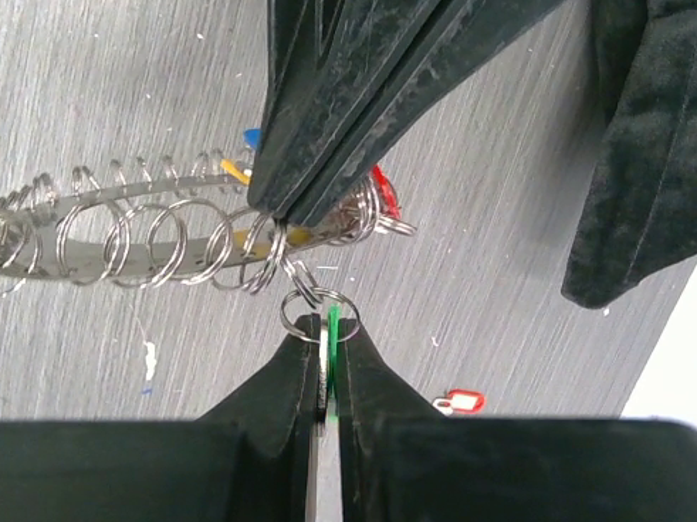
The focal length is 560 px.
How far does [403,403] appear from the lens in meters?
0.087

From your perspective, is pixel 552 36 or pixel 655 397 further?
pixel 655 397

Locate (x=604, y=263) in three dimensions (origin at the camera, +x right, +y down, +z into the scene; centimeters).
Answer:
(18.3, 0.2, 40.2)

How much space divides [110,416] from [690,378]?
1.997 ft

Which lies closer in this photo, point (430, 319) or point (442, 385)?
point (430, 319)

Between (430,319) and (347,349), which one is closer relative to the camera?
(347,349)

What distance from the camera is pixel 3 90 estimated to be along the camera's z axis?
1.035 ft

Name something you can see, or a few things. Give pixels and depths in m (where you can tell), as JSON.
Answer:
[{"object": "green-headed key", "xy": [334, 329], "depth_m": 0.122}, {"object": "keyring", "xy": [104, 239]}, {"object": "loose red-tagged key", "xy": [459, 402], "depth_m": 0.551}]

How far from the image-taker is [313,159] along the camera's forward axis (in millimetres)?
113

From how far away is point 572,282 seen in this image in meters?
0.423

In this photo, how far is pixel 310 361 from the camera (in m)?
0.111

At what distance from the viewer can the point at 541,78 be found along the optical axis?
45.9cm

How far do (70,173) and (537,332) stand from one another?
44.4 centimetres

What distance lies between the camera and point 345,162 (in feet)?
0.375

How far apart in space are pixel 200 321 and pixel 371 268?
5.58 inches

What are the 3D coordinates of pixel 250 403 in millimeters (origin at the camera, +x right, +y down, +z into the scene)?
(-15, 22, 87)

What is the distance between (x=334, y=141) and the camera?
0.364 ft

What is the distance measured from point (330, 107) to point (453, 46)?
0.081ft
